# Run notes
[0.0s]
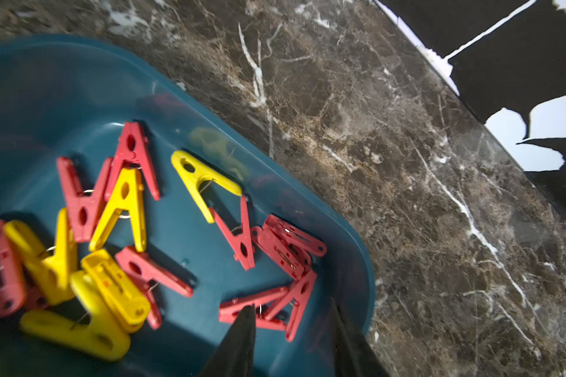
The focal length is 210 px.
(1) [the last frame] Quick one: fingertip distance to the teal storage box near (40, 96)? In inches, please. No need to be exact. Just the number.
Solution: 7
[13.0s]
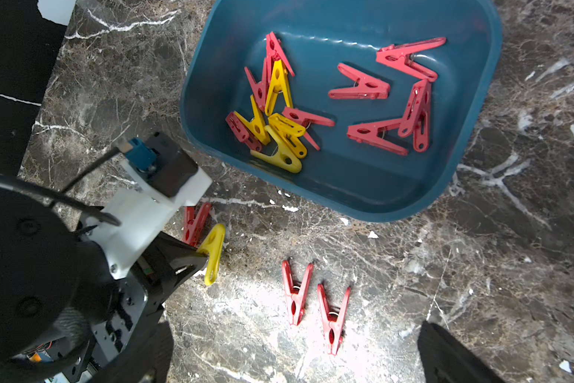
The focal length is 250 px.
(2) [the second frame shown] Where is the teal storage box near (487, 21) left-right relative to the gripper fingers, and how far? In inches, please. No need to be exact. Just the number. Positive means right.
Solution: +5
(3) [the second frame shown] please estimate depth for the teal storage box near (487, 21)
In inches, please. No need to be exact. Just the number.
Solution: 6
